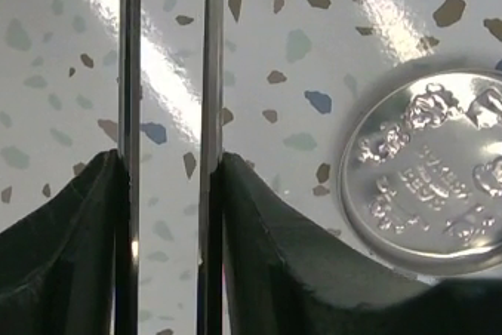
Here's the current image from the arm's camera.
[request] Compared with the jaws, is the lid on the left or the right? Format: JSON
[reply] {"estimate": "right"}
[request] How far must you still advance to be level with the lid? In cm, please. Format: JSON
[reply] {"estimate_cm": 11}
